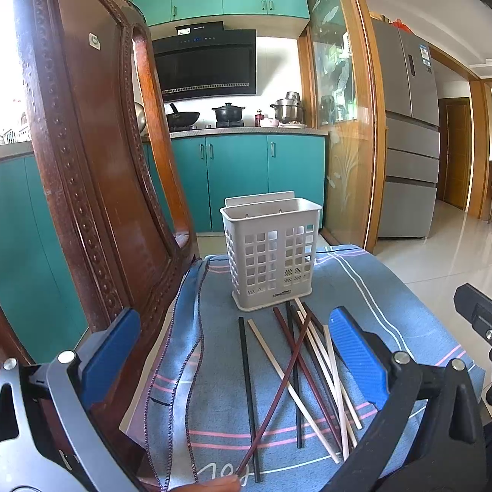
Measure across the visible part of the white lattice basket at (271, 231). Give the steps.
Real span ≈ 18.9 cm
Edge pixels: (269, 193), (284, 301)
Span in the image = √((284 - 269)² + (301 - 193)²) = 109 px
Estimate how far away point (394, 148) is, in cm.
128.8
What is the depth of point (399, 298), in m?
0.336
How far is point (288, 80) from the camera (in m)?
1.703
